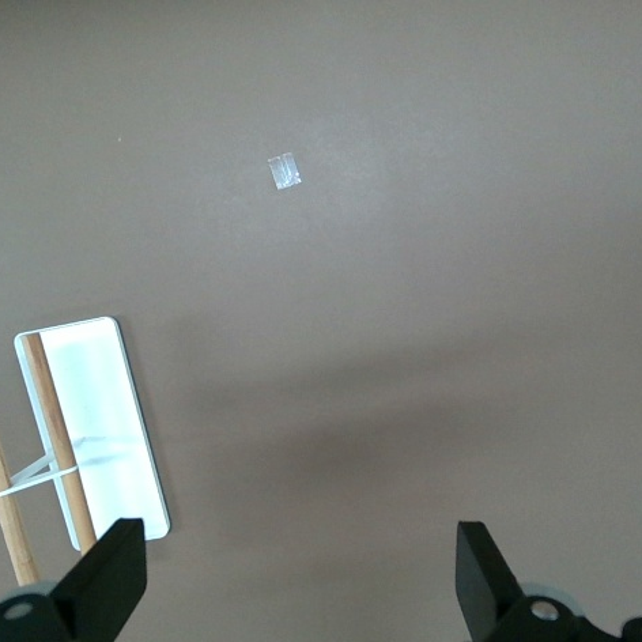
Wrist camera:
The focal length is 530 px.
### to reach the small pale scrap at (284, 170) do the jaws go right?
No

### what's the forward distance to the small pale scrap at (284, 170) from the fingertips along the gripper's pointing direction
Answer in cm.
35.8

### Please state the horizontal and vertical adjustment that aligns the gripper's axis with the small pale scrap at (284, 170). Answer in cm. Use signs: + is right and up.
[-3.9, 18.6]

